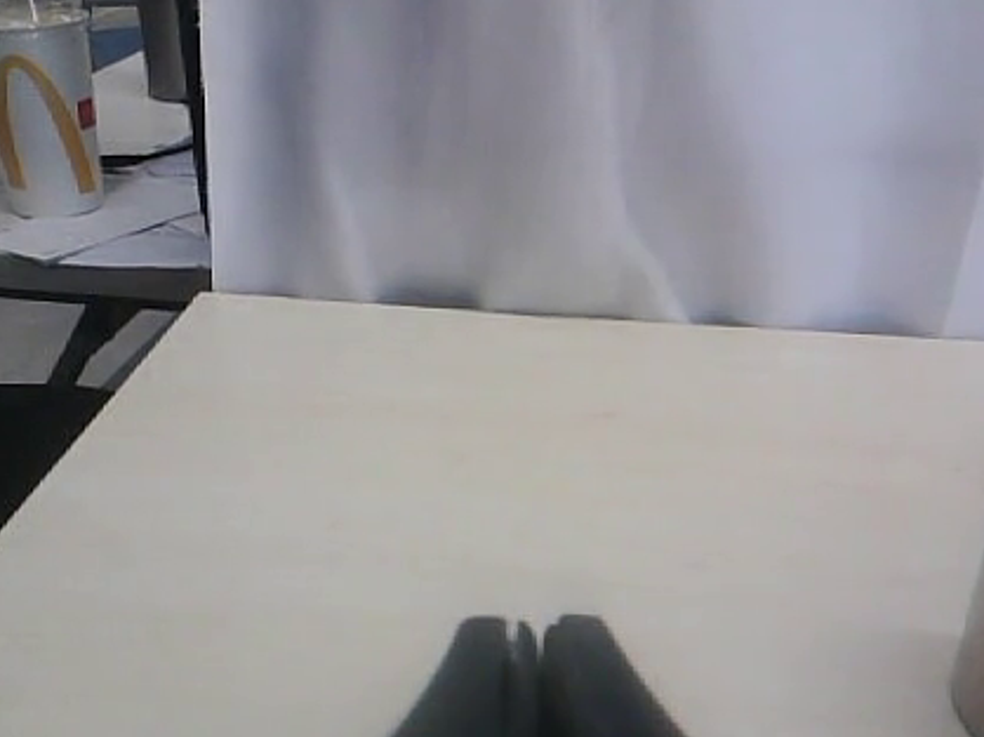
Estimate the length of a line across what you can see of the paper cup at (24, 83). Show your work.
Real size ≈ 14.2 cm
Opposite edges: (18, 8), (37, 214)
Size in pixels = √((37 − 18)² + (214 − 8)²) = 207 px
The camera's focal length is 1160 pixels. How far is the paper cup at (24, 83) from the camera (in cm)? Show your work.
Distance = focal length × real size / size in pixels = 1160 × 14.2 / 207 = 79.6 cm
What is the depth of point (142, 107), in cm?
114.1
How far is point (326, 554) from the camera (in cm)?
47.6
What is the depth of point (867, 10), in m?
0.602
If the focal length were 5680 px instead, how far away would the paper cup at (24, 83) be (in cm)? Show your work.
Distance = focal length × real size / size in pixels = 5680 × 14.2 / 207 = 389.6 cm
